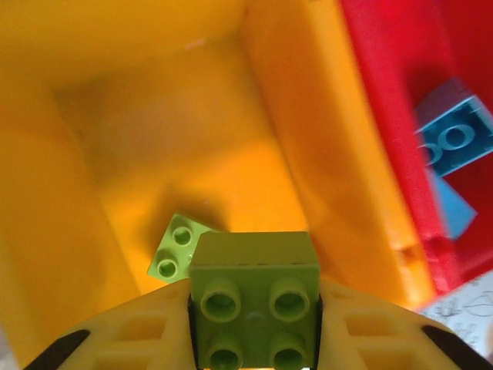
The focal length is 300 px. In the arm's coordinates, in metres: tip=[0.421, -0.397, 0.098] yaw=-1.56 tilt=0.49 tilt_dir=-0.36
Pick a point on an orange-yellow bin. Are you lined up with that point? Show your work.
Orange-yellow bin: at (323, 154)
Going straight down, the gripper lands at: (254, 295)
Offset right in the picture ≈ 0.031 m
Offset up in the picture ≈ 0.047 m
Picture right, in the arm's axes = (cos(yaw), sin(yaw)) = (cos(-1.56), sin(-1.56)) = (0.011, -1.000)
Picture up, in the arm's axes = (-sin(yaw), cos(yaw)) = (1.000, 0.011)
Move = offset right × picture right + offset up × picture up = 0.031 × (0.011, -1.000) + 0.047 × (1.000, 0.011) = (0.047, -0.030) m
Target = tip + move = (0.421, -0.397) + (0.047, -0.030) = (0.468, -0.427) m
Length of the move = √(0.047² + (-0.030)²) = 0.056 m
Lined up (within 0.02 m)? 0.056 ≥ 0.02, so no
